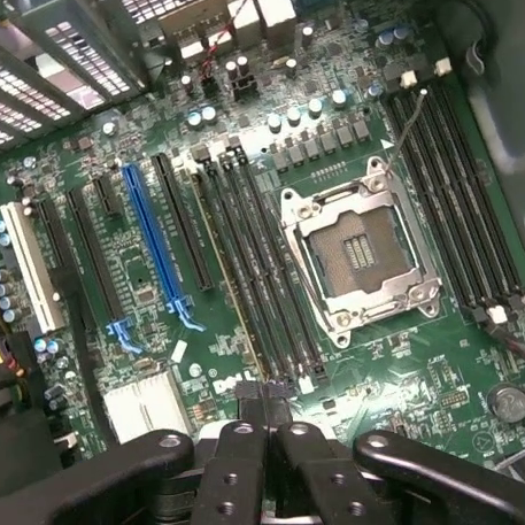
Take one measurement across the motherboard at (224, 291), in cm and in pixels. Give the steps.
Actual size ≈ 30.4 cm
Edges: (39, 362), (499, 188)
Size in pixels = √((499 − 39)² + (362 − 188)²) = 492 px
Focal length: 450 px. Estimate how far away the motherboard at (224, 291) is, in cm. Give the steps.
Distance = focal length × actual size / size in pixels = 450 × 30.4 / 492 = 27.8 cm
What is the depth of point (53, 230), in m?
0.290
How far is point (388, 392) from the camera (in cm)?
27.5
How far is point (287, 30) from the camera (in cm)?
26.7
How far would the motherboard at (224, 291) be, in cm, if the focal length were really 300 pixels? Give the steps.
Distance = focal length × actual size / size in pixels = 300 × 30.4 / 492 = 18.5 cm
